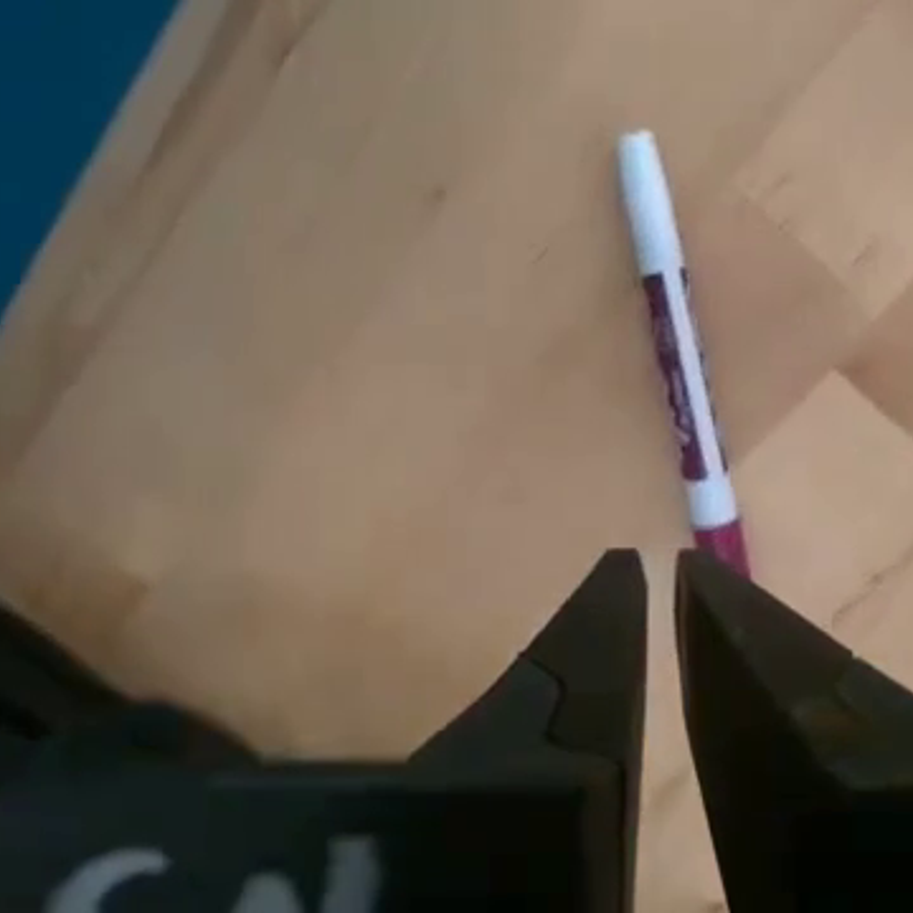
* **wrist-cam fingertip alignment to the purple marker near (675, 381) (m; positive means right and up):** (0.013, 0.004)
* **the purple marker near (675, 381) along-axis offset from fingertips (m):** 0.091
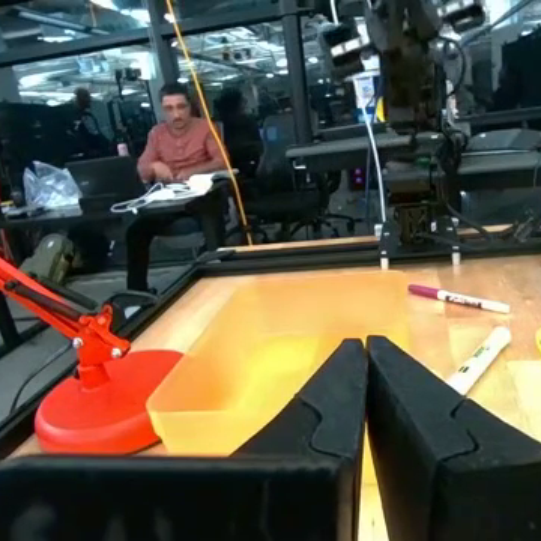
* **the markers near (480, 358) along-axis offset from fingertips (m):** 0.289
